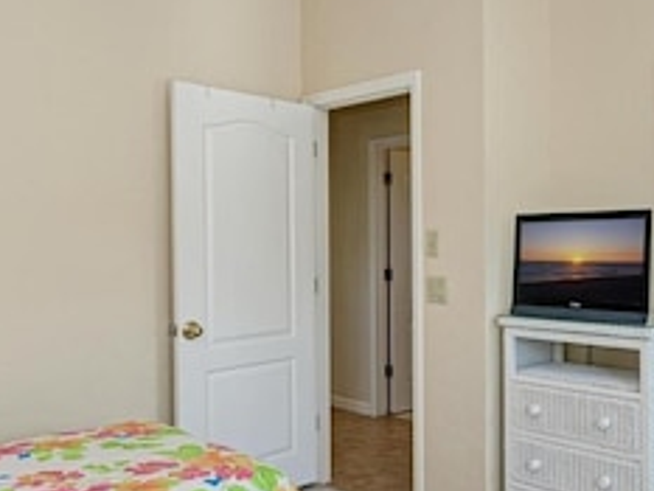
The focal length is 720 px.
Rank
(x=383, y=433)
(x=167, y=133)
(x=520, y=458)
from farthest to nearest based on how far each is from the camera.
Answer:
(x=383, y=433) > (x=167, y=133) > (x=520, y=458)

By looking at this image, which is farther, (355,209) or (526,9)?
(355,209)

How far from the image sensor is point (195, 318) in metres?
3.31

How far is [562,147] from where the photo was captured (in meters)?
3.11

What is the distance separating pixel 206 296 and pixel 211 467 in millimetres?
1328

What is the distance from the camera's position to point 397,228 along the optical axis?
541 cm

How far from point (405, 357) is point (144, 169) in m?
2.73

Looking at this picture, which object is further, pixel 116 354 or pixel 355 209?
pixel 355 209

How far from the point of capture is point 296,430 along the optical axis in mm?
3635

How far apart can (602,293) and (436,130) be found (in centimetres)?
101

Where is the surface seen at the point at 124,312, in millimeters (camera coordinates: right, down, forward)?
(-780, 275, 3224)

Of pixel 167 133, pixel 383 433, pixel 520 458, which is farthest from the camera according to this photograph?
pixel 383 433

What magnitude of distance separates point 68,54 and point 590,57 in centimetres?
213

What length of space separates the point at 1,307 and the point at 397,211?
119 inches

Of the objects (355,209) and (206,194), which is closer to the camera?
(206,194)

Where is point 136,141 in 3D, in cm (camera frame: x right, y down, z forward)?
(-75, -44, 327)

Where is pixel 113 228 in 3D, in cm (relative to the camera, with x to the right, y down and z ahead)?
(-82, -7, 320)

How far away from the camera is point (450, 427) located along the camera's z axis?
3071mm

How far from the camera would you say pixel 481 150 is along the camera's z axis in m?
2.92

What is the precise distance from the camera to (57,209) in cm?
308

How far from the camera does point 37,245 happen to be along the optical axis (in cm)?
303

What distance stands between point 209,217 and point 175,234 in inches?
6.9

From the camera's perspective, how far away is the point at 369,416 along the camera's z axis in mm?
5332
